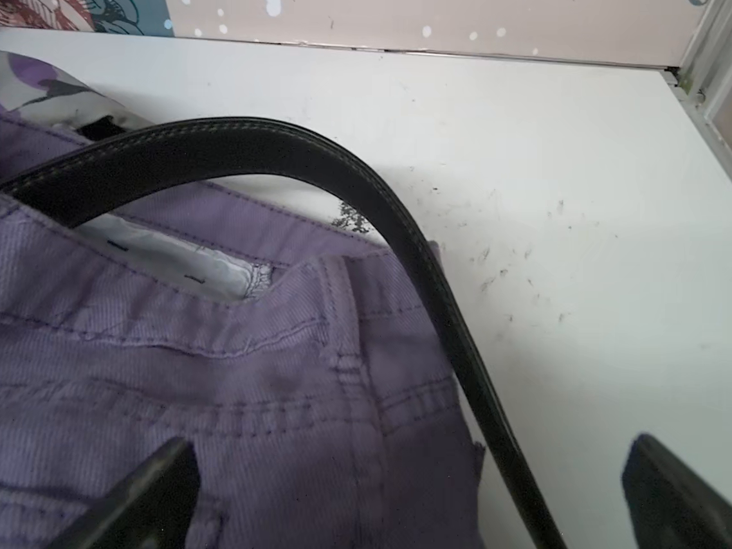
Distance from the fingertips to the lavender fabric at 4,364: 14.0 cm.
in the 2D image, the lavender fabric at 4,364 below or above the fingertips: Above.
